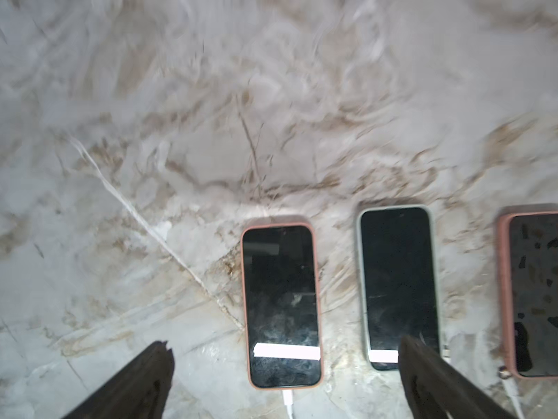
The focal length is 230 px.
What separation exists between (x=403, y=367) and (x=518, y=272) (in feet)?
0.734

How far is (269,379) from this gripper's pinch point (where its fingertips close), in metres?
0.161

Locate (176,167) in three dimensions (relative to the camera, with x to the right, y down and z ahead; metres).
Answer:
(-0.105, -0.040, 0.248)

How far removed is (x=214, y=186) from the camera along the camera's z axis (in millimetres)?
245

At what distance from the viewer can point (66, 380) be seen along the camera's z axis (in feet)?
0.784

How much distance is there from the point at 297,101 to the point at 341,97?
4.6 cm

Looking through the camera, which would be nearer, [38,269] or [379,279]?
[379,279]

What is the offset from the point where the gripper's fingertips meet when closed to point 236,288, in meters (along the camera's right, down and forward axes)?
(-0.045, 0.022, 0.144)

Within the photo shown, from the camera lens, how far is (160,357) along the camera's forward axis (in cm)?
8.7

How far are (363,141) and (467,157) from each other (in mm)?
107

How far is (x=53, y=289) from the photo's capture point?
0.245m

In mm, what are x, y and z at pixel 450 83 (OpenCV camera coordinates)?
(178, -121, 243)

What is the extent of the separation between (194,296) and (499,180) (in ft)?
1.084

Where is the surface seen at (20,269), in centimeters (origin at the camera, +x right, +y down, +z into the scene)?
(-26.7, 5.8, 24.8)

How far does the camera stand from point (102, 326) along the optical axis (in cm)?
24.1

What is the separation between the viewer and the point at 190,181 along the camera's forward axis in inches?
9.69

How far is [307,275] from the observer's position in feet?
0.736

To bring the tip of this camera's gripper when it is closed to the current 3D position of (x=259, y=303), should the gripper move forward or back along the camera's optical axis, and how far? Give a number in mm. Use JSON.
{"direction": "forward", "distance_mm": 131}

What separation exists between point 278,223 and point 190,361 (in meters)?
0.158

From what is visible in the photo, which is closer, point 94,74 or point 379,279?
point 379,279

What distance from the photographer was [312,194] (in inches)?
9.47

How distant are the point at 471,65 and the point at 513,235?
167 millimetres

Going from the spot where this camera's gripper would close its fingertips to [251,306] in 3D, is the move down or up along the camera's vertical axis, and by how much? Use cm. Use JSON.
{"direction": "down", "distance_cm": 3.4}

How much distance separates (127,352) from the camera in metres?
0.238
